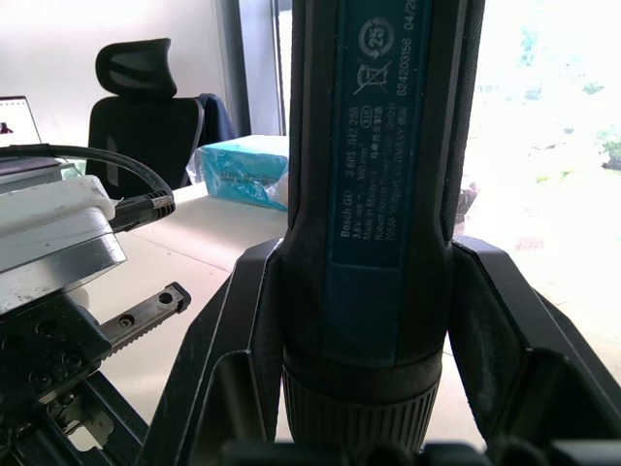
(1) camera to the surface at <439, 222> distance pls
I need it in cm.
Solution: around 7.1 cm
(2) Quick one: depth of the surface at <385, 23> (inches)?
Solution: around 2.4 in
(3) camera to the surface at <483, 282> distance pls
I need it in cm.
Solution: around 6.8 cm
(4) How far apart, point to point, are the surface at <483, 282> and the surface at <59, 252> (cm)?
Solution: around 9.7 cm
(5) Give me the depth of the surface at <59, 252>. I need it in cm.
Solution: around 9.4 cm
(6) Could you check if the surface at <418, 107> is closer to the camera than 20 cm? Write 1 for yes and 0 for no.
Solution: 1
